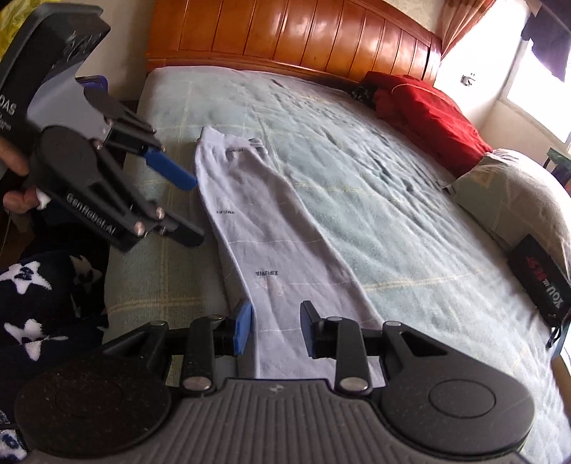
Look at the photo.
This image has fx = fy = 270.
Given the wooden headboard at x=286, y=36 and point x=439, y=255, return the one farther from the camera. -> Farther: the wooden headboard at x=286, y=36
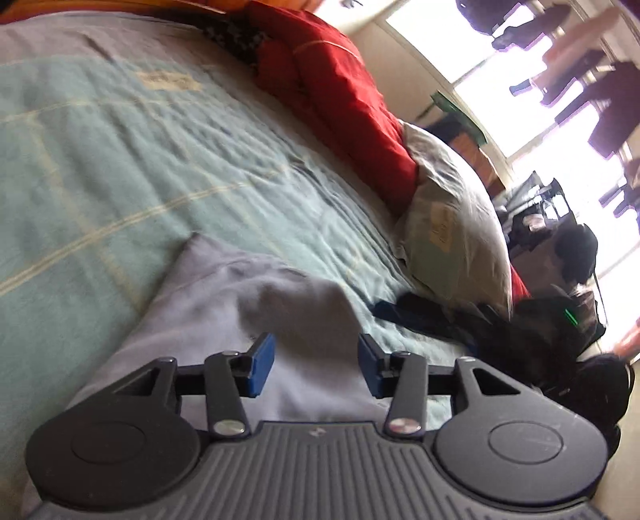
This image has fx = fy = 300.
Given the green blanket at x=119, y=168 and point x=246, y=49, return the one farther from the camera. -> Farther: point x=246, y=49
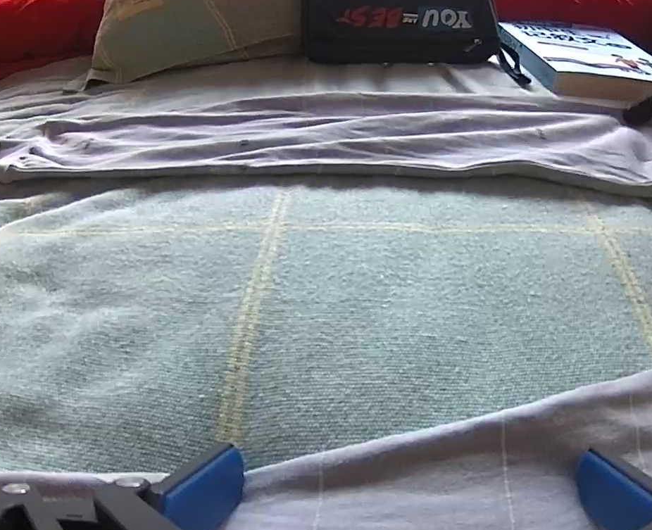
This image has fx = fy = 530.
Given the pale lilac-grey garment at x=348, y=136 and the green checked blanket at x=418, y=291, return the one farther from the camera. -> Farther: the pale lilac-grey garment
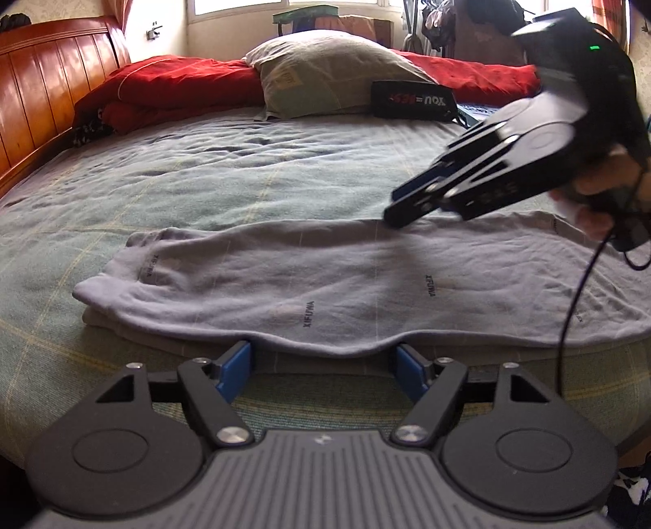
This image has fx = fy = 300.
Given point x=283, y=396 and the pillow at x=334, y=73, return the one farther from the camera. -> Farther: the pillow at x=334, y=73
